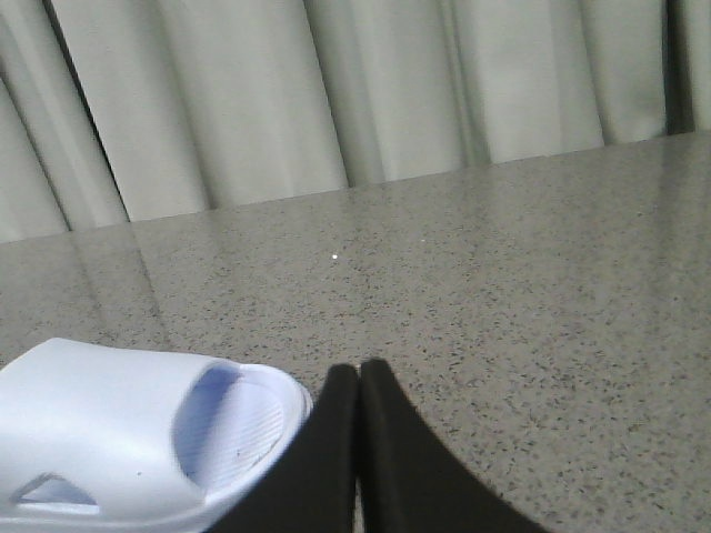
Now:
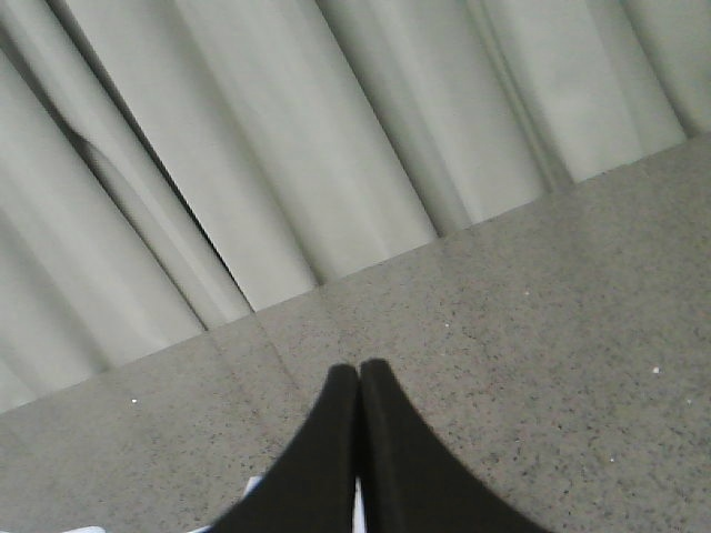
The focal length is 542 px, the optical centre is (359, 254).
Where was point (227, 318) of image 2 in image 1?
[97, 222]
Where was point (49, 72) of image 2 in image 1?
out of view
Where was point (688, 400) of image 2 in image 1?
[559, 341]
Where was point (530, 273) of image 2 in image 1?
[431, 226]
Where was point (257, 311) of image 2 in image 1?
[133, 221]
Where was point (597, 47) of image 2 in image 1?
[544, 29]
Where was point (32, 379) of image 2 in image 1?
out of view
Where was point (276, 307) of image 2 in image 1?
[156, 220]
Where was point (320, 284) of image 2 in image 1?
[212, 208]
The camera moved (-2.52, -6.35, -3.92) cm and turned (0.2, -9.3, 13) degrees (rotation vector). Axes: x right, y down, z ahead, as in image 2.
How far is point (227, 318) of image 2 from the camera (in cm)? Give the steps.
In image 1: (97, 222)
Lens distortion: small
With the camera's turn undone = (97, 222) rotated by (-0.2, 9.3, -13) degrees = (198, 272)
Shift in y = 272 - 318 = -46 px
Pixels from centre = 272 - 254 = 18 px
Depth = (focal length * move down - pixels from centre * move ahead) / shift = (542 * (-6.35) - 18 * (-3.92)) / (-46) = (-3441.7 - (-70.56)) / (-46) = -3371.14 / (-46) = 73.3 cm
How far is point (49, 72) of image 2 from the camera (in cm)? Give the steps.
In image 1: out of view, so can't triangulate
Estimated depth ~ 63.7 cm
